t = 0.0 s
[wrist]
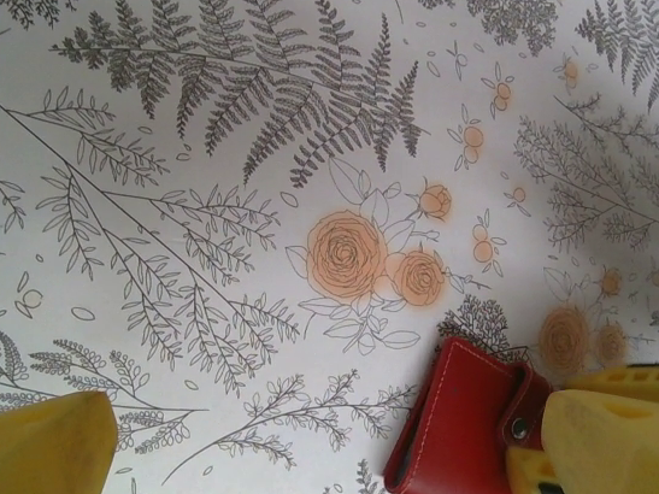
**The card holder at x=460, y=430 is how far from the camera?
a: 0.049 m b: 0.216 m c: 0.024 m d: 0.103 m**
b: 0.216 m

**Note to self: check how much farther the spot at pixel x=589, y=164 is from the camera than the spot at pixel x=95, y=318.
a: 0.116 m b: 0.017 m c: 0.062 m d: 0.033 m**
a: 0.116 m

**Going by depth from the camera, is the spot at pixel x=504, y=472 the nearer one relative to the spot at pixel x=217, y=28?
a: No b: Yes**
a: No

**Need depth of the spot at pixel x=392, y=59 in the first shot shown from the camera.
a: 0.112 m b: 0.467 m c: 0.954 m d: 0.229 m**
d: 0.229 m

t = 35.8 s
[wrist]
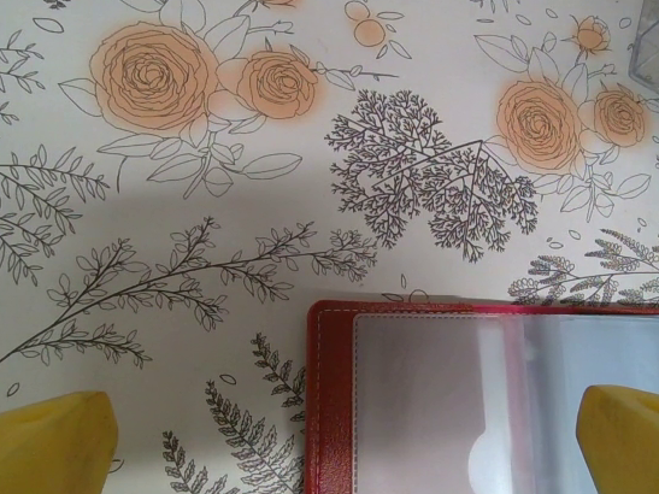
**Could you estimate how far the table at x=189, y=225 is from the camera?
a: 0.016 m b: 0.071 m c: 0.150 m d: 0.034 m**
c: 0.150 m

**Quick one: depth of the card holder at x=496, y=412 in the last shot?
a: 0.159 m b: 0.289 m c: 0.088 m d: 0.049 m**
a: 0.159 m

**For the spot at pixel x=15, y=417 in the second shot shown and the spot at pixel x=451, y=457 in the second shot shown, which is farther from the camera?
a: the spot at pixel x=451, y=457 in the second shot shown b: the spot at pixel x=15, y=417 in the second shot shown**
a: the spot at pixel x=451, y=457 in the second shot shown

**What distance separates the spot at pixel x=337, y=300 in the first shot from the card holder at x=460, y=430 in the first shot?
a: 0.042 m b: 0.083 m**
b: 0.083 m

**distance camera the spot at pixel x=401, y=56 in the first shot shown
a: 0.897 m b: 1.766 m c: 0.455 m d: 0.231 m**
d: 0.231 m

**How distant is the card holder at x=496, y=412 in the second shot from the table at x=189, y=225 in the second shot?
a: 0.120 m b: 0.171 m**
a: 0.120 m

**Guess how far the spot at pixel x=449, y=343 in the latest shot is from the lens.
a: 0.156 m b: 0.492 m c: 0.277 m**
a: 0.156 m

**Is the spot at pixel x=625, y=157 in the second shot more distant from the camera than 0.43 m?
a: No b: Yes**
a: No

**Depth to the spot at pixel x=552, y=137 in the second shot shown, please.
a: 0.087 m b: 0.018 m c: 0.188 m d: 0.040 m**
c: 0.188 m

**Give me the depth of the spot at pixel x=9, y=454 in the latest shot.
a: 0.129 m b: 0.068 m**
b: 0.068 m

